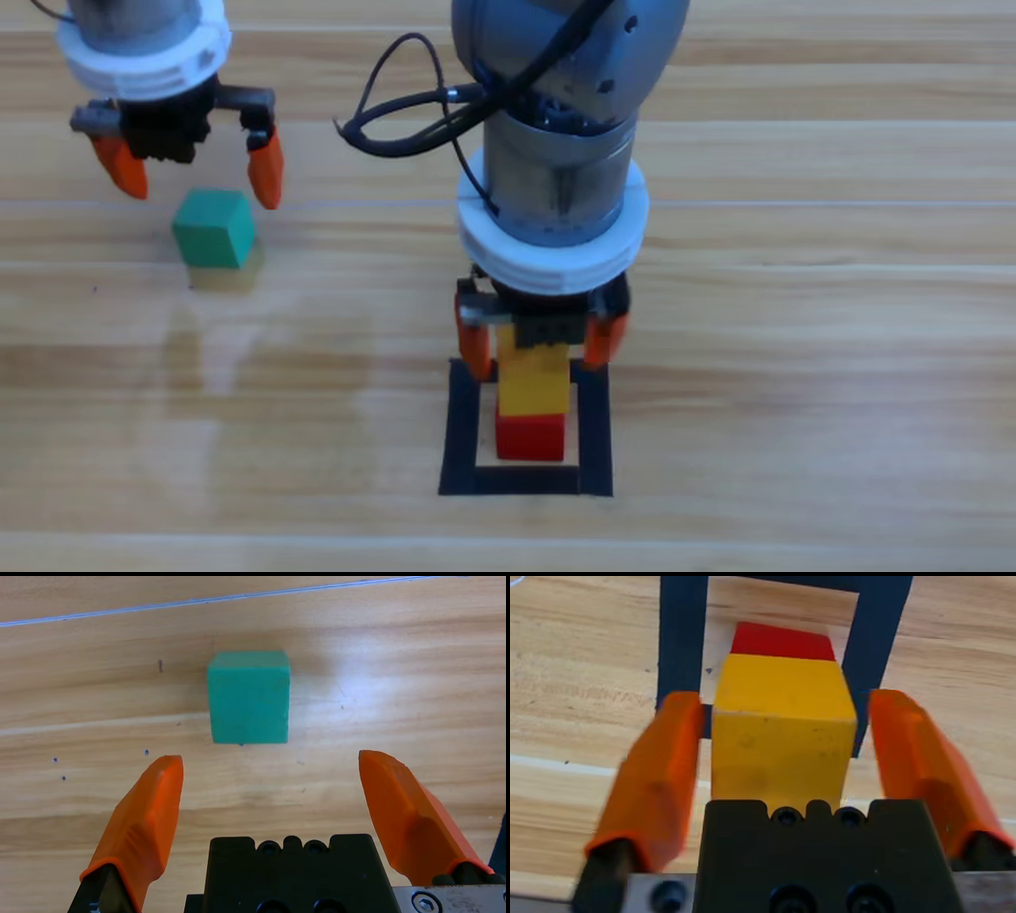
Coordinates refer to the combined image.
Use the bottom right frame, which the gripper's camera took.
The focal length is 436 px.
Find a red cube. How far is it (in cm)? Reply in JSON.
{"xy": [783, 642], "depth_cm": 17.8}
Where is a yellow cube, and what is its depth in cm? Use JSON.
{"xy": [778, 727], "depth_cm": 11.6}
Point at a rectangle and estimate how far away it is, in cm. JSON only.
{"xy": [683, 607], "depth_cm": 18.4}
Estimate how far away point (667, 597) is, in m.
0.182
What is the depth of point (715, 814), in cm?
8.0
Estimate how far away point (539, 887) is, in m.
0.272
